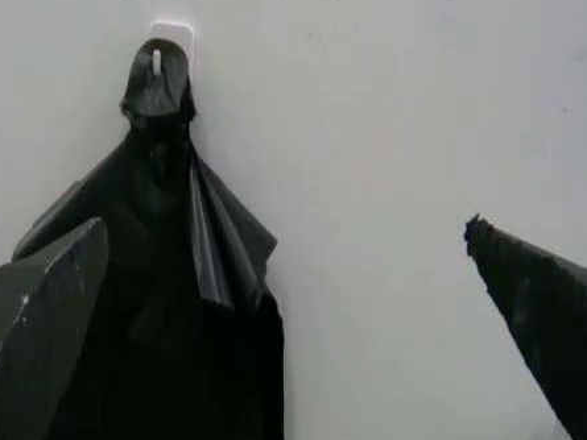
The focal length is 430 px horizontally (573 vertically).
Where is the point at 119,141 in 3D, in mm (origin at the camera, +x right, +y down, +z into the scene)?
(-194, -65, 456)

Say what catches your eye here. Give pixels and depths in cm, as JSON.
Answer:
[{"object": "wall hook", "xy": [170, 34], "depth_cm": 43.7}]

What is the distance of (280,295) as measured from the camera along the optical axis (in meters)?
0.469

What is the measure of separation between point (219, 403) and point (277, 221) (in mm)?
155

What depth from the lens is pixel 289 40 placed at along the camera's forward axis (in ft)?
1.427

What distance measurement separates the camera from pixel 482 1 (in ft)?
1.383

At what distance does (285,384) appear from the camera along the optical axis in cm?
48.1

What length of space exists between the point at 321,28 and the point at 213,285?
8.56 inches

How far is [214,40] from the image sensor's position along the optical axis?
439 millimetres

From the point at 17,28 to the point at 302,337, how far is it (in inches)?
16.19

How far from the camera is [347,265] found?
0.460 meters

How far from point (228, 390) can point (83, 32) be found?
32.8cm

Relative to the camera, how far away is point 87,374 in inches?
17.36

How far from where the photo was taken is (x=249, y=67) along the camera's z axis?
0.440m

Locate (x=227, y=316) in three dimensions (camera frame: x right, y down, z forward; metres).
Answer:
(-0.062, 0.067, 0.389)
